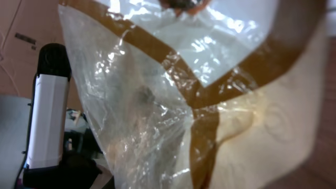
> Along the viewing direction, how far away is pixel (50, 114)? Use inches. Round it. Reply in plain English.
Close to 14 in.
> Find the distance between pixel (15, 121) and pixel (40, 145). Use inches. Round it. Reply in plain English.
Best guess: 151 in.
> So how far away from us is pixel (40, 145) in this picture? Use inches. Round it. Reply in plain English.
Roughly 13 in.
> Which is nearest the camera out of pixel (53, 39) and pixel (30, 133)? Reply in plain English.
Pixel (30, 133) is the nearer one.
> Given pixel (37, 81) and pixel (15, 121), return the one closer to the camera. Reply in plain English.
Pixel (37, 81), it seems.
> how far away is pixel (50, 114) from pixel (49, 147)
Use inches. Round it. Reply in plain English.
Around 3 in, point to point.
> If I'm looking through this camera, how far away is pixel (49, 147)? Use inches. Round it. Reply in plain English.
14 in, roughly.
